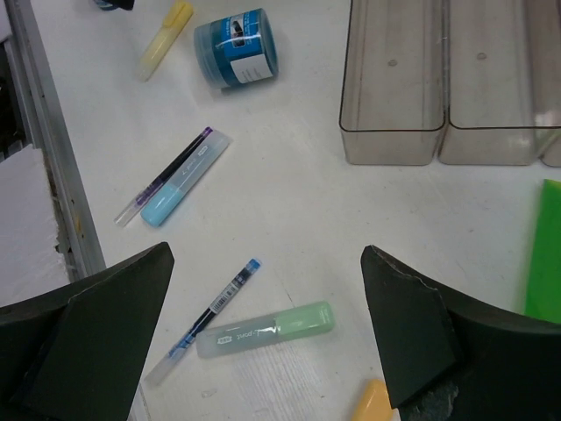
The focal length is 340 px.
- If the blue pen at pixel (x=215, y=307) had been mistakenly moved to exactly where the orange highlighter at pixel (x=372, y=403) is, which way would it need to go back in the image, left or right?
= left
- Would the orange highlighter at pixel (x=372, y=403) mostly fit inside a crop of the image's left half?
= no
